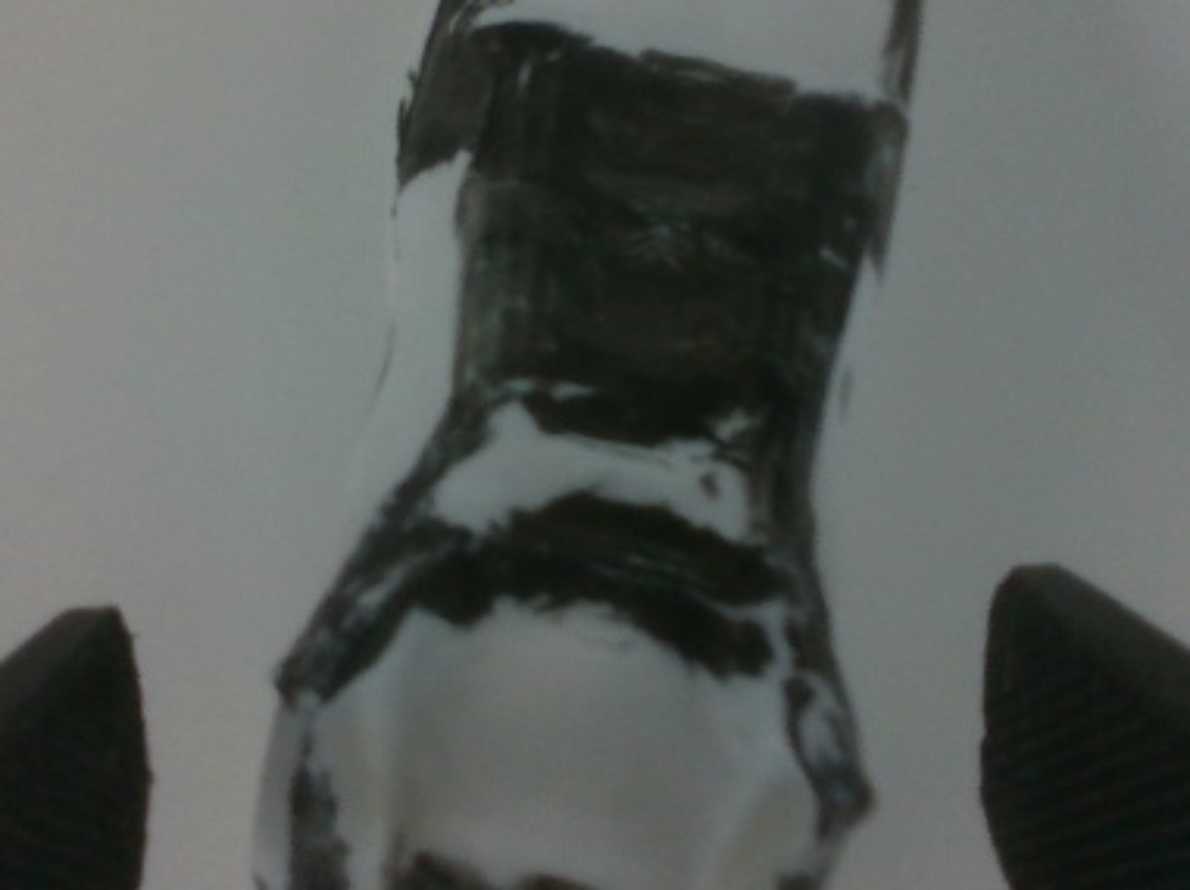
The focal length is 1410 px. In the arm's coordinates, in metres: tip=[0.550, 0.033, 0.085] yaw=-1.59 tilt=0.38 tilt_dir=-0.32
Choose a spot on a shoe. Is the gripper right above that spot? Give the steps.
Shoe: pixel (629, 360)
Going straight down, the gripper lands at: (581, 696)
Offset right in the picture ≈ 0.006 m
Offset up in the picture ≈ 0.027 m
Picture right, in the arm's axes = (cos(yaw), sin(yaw)) = (cos(-1.59), sin(-1.59)) = (-0.019, -1.000)
Picture up, in the arm's axes = (-sin(yaw), cos(yaw)) = (1.000, -0.019)
Move = offset right × picture right + offset up × picture up = 0.006 × (-0.019, -1.000) + 0.027 × (1.000, -0.019) = (0.027, -0.007) m
Goal = tip + move = (0.550, 0.033) + (0.027, -0.007) = (0.577, 0.026) m
Distance to move = √(0.027² + (-0.007)²) = 0.028 m
Lined up (within 0.02 m)? 0.028 ≥ 0.02, so no
